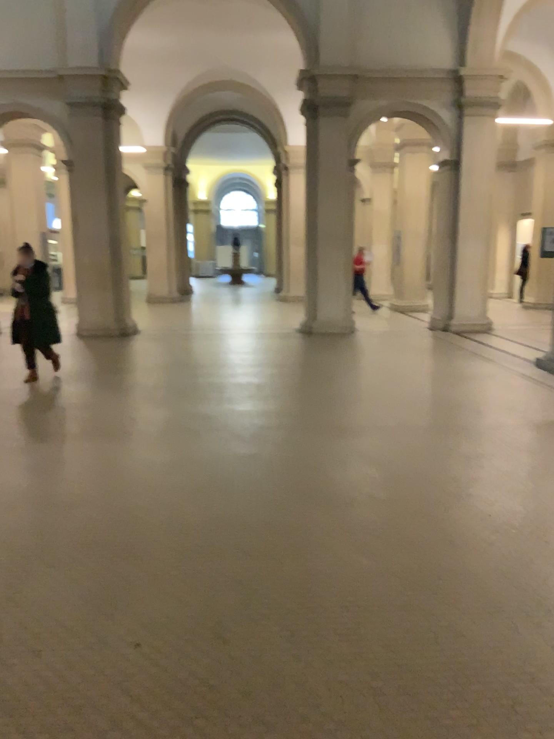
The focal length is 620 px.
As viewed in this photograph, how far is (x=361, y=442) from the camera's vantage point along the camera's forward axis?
490 centimetres

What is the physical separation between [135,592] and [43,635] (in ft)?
1.41

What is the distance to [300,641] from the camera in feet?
8.06

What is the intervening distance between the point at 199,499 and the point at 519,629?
6.43 ft

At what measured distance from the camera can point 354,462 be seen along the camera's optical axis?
14.6 feet

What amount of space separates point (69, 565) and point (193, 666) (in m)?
1.01

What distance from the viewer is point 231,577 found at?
115 inches

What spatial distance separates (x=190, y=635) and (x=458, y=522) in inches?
67.4

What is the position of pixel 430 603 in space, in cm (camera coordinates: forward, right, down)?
(271, 68, 106)

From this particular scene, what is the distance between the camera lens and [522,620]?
260cm

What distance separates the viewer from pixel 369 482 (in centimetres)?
409

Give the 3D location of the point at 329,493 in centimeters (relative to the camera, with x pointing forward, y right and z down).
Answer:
(390, 34, 83)

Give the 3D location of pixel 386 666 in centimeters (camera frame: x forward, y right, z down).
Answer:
(231, 41, 114)

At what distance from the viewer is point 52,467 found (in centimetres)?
436

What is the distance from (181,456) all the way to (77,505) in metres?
1.00

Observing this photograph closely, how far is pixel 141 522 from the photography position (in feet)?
11.4

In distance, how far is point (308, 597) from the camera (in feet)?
9.05
